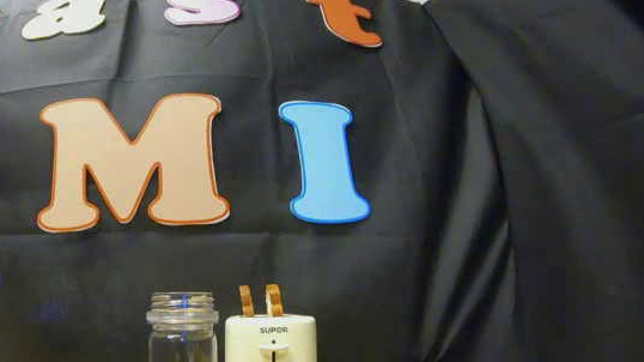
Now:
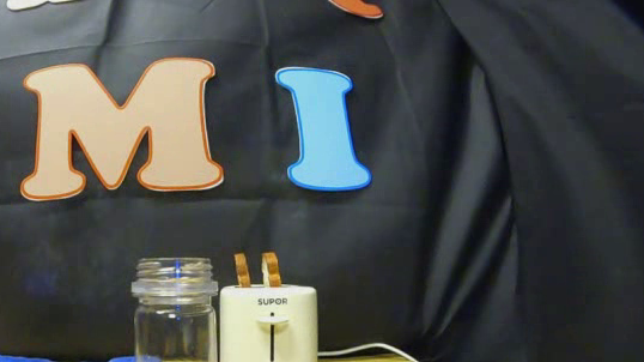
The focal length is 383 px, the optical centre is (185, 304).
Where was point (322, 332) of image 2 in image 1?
[322, 359]
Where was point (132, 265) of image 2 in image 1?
[144, 296]
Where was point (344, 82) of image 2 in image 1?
[344, 114]
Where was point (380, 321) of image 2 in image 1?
[379, 348]
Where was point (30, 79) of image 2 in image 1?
[46, 112]
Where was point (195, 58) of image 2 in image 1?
[203, 93]
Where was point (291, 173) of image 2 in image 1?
[293, 206]
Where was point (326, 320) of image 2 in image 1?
[326, 348]
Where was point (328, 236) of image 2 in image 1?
[329, 267]
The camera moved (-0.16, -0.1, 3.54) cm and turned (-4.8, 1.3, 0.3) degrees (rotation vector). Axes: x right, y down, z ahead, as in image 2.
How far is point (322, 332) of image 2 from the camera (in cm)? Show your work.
Same point in image 1: (322, 359)
Lens distortion: too large to triangulate
Depth by eye ≈ 67.9 cm
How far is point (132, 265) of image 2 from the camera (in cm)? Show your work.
Same point in image 1: (144, 296)
Lens distortion: small
Without the rotation = (144, 296) rotated by (4.8, -1.3, -0.3) degrees = (135, 264)
Parallax in x = 135 - 132 = 3 px, too small to triangulate
Depth by eye ≈ 67.2 cm
